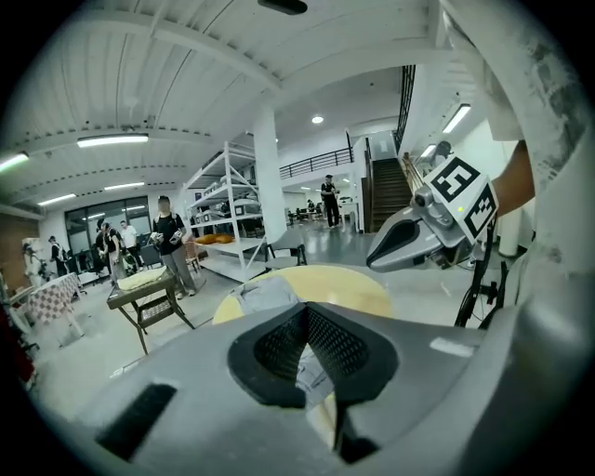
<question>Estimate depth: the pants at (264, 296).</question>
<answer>42 cm.</answer>
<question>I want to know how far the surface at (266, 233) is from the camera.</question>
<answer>196 cm.</answer>
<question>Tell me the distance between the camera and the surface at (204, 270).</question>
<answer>271 cm.</answer>
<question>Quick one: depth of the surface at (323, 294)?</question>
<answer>50 cm.</answer>
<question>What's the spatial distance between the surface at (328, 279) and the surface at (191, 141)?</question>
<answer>335 cm.</answer>
